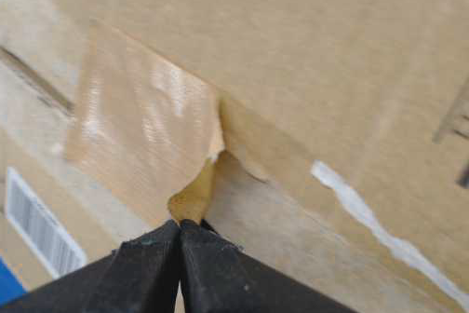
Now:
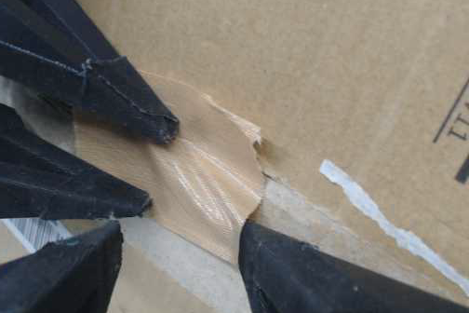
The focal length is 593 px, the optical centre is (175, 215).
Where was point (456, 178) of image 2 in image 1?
[458, 182]
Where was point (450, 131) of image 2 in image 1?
[453, 130]
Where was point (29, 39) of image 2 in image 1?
moved
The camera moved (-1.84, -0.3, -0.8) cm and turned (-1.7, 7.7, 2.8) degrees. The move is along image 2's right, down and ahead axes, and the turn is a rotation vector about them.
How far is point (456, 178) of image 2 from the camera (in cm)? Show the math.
Match in image 1: (458, 182)
Lens distortion: small
Corrected for the turn = (458, 182) rotated by (1.7, -7.7, -2.8) degrees = (364, 155)
Disparity in x = 364 - 456 = -92 px
Pixels from centre = 364 - 175 = 189 px
Depth = (focal length * move right - pixels from centre * move ahead) / disparity = (593 * (-1.84) - 189 * (-0.8)) / (-92) = (-1091.12 - (-151.2)) / (-92) = -939.92 / (-92) = 10.2 cm
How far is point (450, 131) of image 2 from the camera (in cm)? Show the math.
Match in image 1: (453, 130)
Lens distortion: small
Corrected for the turn = (453, 130) rotated by (1.7, -7.7, -2.8) degrees = (358, 106)
Disparity in x = 358 - 450 = -92 px
Pixels from centre = 358 - 175 = 183 px
Depth = (focal length * move right - pixels from centre * move ahead) / disparity = (593 * (-1.84) - 183 * (-0.8)) / (-92) = (-1091.12 - (-146.4)) / (-92) = -944.72 / (-92) = 10.3 cm
